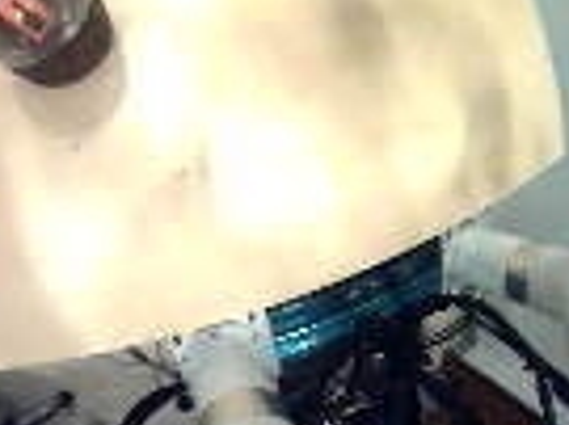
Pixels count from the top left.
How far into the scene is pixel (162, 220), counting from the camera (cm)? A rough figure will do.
32 centimetres
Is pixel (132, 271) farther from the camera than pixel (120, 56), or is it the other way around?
Pixel (132, 271)
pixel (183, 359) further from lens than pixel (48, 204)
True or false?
True
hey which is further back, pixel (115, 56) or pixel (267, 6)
Pixel (267, 6)
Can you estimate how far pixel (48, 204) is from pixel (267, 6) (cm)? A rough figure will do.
34 centimetres
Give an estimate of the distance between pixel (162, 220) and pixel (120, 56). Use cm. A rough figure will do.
18 centimetres
